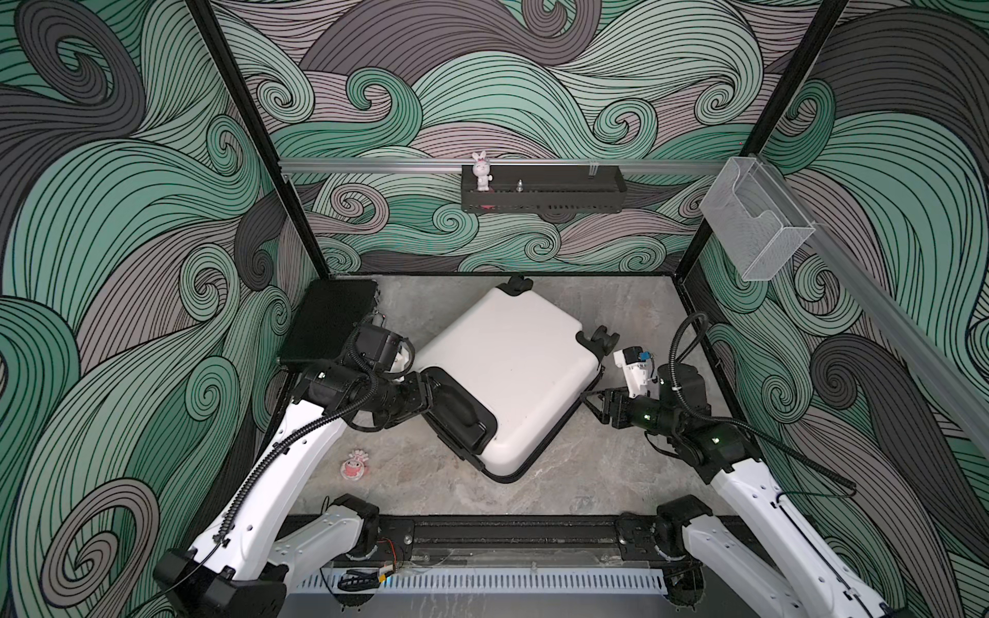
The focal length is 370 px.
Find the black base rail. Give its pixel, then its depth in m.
(404, 538), 0.744 m
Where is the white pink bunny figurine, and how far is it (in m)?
(481, 166), 0.901 m
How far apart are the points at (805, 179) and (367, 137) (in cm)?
99.6
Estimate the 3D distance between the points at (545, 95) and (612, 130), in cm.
19.1
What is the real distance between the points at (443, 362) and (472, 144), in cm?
55.1
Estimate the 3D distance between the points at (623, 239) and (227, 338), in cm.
109.7
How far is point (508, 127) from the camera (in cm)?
91.4
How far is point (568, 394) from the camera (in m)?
0.749
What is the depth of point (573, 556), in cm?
73.2
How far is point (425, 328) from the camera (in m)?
1.097
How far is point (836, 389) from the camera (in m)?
0.730
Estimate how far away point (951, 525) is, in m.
0.550
